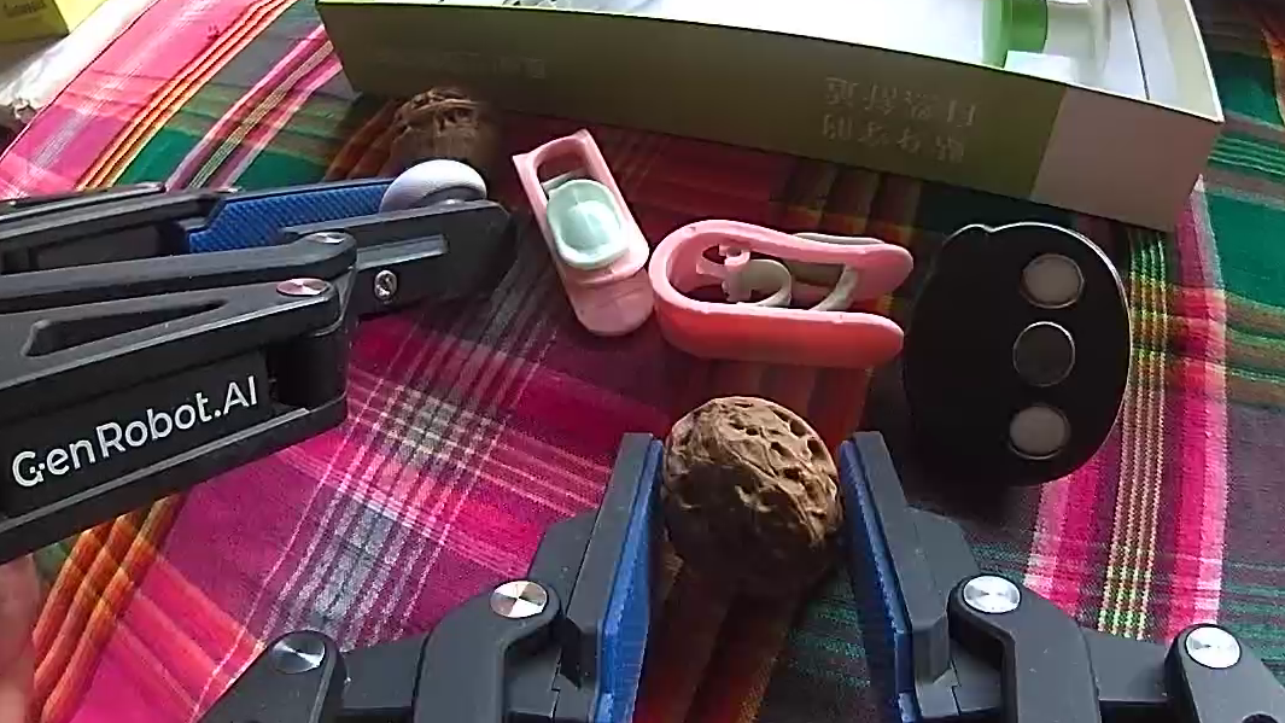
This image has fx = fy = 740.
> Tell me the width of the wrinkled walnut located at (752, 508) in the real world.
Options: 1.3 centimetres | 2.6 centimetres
2.6 centimetres
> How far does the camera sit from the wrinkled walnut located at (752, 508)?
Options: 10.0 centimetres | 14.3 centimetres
10.0 centimetres
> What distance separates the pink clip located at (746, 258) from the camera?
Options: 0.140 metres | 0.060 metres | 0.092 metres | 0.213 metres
0.140 metres
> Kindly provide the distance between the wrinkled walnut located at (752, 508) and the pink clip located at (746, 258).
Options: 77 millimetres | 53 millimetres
53 millimetres
